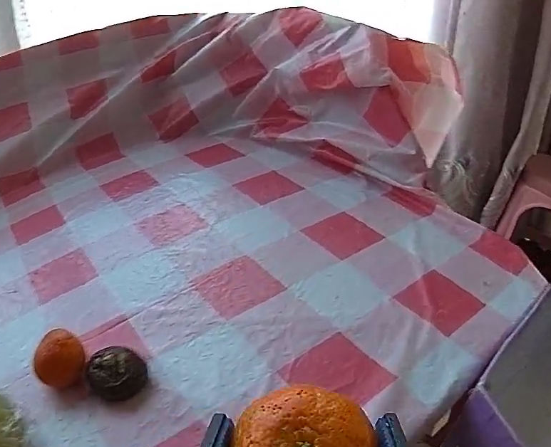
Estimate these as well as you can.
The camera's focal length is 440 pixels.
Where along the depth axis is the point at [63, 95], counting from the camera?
55.2 centimetres or so.
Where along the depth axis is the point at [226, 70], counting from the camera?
57.8 centimetres or so.
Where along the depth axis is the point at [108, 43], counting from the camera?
58.2 centimetres or so.
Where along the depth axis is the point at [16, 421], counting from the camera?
21.3 centimetres or so.
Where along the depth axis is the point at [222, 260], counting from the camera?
36.1 centimetres or so.
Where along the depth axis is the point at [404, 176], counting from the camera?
44.7 centimetres or so.
